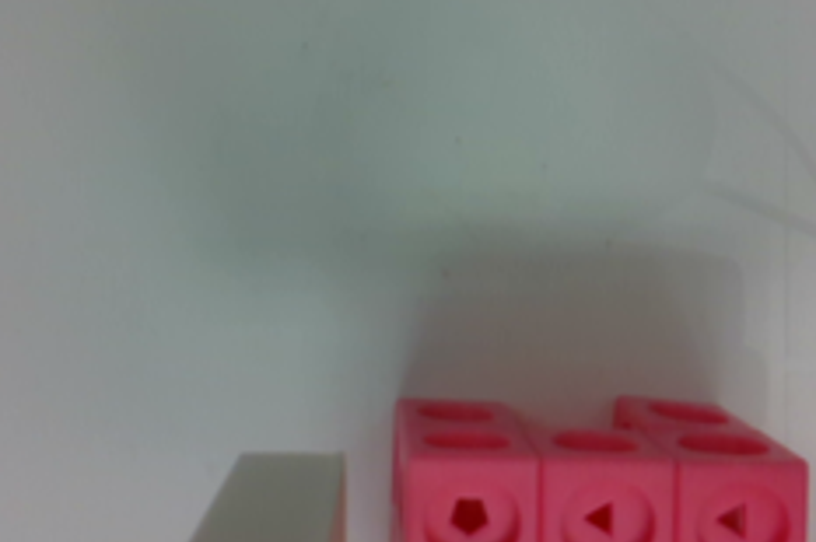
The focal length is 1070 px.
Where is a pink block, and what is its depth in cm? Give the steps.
Location: (607, 480)
Edge pixels: (541, 508), (670, 508)
Size in pixels = 670 − 541 = 129 px
Physical size ≈ 1.9 cm
Depth = focal length × physical size ÷ size in pixels = 1070 × 1.9 ÷ 129 = 15.8 cm
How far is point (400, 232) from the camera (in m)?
0.19
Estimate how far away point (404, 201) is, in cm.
18.8
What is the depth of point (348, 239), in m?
0.19
